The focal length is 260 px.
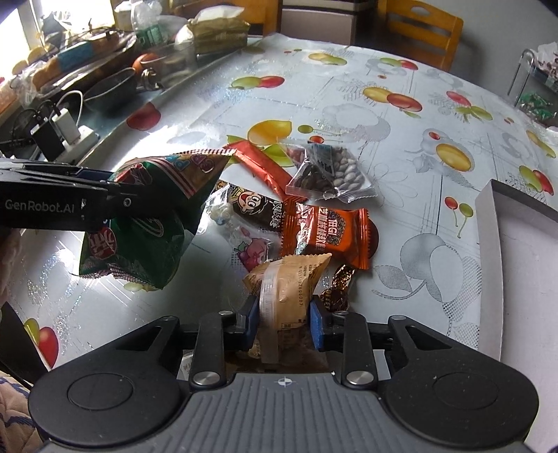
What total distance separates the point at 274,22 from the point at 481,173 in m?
0.65

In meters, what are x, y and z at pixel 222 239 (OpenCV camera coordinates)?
(-0.056, 0.000, 0.229)

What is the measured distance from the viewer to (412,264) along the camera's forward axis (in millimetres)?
207

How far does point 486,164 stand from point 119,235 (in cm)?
42.1

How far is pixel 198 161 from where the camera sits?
0.17 metres

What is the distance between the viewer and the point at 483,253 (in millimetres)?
193

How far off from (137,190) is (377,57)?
0.59 metres

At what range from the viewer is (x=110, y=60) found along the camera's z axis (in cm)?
41.2

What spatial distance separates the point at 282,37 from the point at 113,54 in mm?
452

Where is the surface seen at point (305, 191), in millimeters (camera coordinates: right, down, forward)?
(18, -41, 224)

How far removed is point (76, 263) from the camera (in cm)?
21.9

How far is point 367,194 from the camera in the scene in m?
0.23

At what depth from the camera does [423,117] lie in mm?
329

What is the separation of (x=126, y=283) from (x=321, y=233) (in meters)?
0.18

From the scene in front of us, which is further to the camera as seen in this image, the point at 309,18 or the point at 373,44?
the point at 373,44

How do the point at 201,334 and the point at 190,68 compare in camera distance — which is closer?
the point at 201,334

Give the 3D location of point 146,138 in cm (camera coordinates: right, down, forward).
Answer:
(-20.0, -14.6, 31.9)

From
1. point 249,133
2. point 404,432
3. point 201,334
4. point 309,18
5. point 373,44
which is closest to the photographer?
point 404,432

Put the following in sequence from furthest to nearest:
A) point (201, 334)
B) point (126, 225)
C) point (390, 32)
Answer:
1. point (390, 32)
2. point (126, 225)
3. point (201, 334)

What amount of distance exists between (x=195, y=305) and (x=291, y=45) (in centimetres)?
62.6

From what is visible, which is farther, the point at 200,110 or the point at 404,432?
the point at 200,110

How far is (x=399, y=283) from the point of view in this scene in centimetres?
19.9

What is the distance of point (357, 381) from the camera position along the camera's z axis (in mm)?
53
